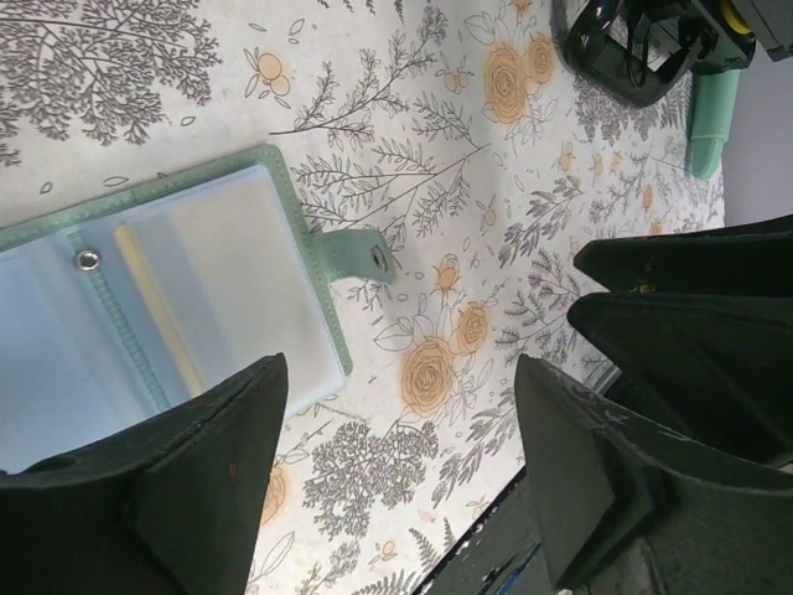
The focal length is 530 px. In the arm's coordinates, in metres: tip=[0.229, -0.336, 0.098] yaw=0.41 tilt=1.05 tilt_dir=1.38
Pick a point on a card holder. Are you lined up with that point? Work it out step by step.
Card holder: at (71, 321)
Where the gripper would land if lowered straight down: (267, 341)
Gap right in the image ~ -0.063 m
Gap up in the image ~ 0.011 m
Image right, in the arm's axes = (cos(yaw), sin(yaw)) = (cos(0.41), sin(0.41)) = (0.917, 0.399)
Image up, in the arm's axes = (-sin(yaw), cos(yaw)) = (-0.399, 0.917)
Move = gap right * image right + gap up * image up = -0.063 * (0.917, 0.399) + 0.011 * (-0.399, 0.917) = (-0.062, -0.015) m
New position = tip + move = (0.229, -0.336) + (-0.062, -0.015) = (0.167, -0.351) m
Distance to move = sqrt((-0.062)**2 + (-0.015)**2) = 0.064 m
Lined up (within 0.02 m)? 0.064 >= 0.02, so no
